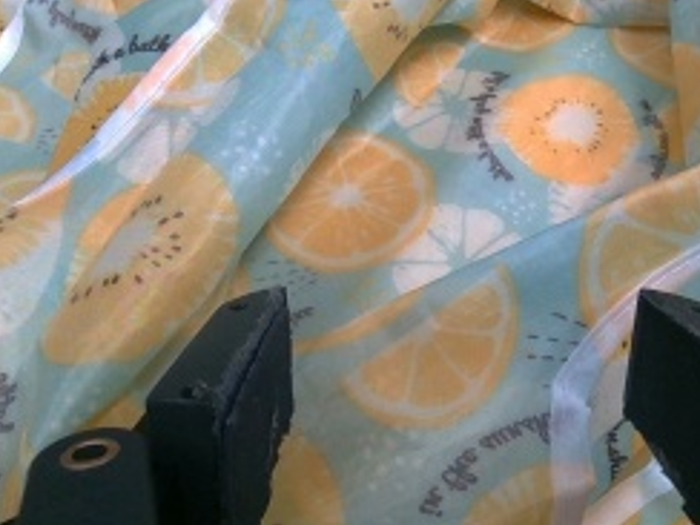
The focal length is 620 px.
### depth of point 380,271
Around 18.4 centimetres.

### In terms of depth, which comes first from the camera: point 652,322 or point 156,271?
Point 652,322.

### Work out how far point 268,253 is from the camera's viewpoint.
Around 18.9 centimetres.

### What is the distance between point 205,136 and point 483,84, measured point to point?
Around 11.1 centimetres.

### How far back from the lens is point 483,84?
Around 21.9 centimetres.

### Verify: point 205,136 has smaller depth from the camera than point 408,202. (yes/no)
Yes.

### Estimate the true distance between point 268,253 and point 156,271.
Around 5.7 centimetres.

